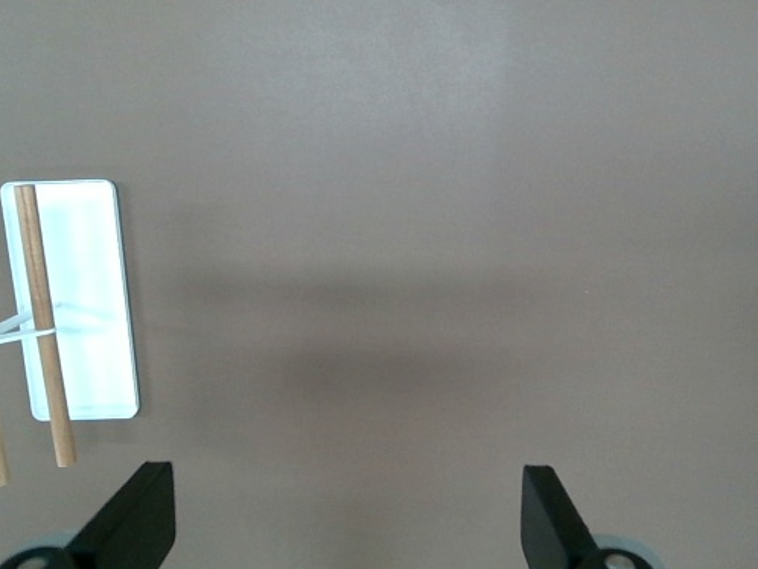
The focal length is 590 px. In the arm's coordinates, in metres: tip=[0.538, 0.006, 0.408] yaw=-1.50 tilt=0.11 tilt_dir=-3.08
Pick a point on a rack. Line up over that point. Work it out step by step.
Rack: at (50, 324)
Going straight down, the gripper lands at: (377, 234)
Offset right in the image ≈ -0.270 m
Offset up in the image ≈ -0.054 m
Image right, in the arm's axes = (cos(yaw), sin(yaw)) = (cos(-1.50), sin(-1.50)) = (0.071, -0.997)
Image up, in the arm's axes = (-sin(yaw), cos(yaw)) = (0.997, 0.071)
Move = offset right × image right + offset up × image up = -0.270 × (0.071, -0.997) + (-0.054) × (0.997, 0.071) = (-0.073, 0.265) m
Goal = tip + move = (0.538, 0.006) + (-0.073, 0.265) = (0.465, 0.271) m
Length of the move = √((-0.073)² + 0.265²) = 0.275 m
Lined up before the move (within 0.02 m)? 0.275 ≥ 0.02, so no
